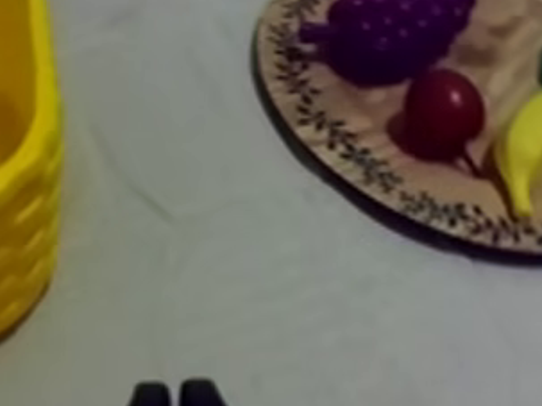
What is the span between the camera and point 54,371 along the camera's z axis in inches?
12.40

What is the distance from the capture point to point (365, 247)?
36.2 cm

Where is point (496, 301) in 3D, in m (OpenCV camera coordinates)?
(0.117, 0.049, 0.341)

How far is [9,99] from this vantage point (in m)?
0.41

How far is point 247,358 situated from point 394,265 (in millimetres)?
92

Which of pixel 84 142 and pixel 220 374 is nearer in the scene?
pixel 220 374

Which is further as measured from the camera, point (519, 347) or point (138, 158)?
point (138, 158)

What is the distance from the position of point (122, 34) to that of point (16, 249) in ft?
0.81

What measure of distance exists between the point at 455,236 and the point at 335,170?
0.248ft

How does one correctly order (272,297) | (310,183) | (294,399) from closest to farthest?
(294,399), (272,297), (310,183)

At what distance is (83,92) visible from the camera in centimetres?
43.7

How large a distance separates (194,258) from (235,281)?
0.03 meters

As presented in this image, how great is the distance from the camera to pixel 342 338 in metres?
0.33

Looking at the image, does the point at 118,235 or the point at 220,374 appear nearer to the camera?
the point at 220,374

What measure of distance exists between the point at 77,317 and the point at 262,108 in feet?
0.57

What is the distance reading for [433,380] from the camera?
315mm

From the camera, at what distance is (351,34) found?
0.42 meters

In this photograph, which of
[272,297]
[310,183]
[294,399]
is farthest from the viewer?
[310,183]

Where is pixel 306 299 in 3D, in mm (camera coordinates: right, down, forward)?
(18, 48, 342)

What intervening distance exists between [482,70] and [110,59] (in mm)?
253

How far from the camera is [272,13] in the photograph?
1.548 ft

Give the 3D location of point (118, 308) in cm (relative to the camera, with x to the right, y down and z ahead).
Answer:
(-7.6, 5.3, 33.8)

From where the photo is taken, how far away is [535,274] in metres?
0.35
